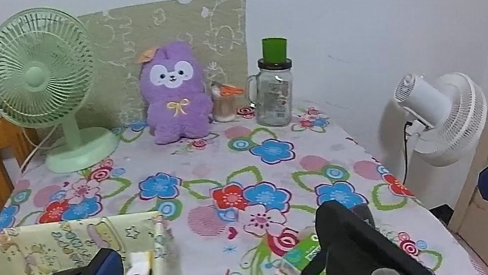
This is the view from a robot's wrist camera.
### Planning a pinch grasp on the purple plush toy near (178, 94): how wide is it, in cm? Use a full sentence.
Width-wise, the purple plush toy near (178, 94) comes in at 13.3cm.

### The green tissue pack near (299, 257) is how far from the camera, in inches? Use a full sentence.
Measured from the camera, the green tissue pack near (299, 257) is 12.4in away.

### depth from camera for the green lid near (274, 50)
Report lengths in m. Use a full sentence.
From the viewpoint of this photo, the green lid near (274, 50) is 0.589m away.

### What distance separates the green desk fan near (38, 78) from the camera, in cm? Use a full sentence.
In this image, the depth of the green desk fan near (38, 78) is roughly 40.4cm.

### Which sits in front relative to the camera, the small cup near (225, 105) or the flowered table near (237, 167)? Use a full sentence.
Of the small cup near (225, 105) and the flowered table near (237, 167), the lower depth value goes to the flowered table.

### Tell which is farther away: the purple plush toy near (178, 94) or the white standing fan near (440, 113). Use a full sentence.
Ranking the purple plush toy near (178, 94) and the white standing fan near (440, 113) by depth, the farther comes out as the white standing fan.

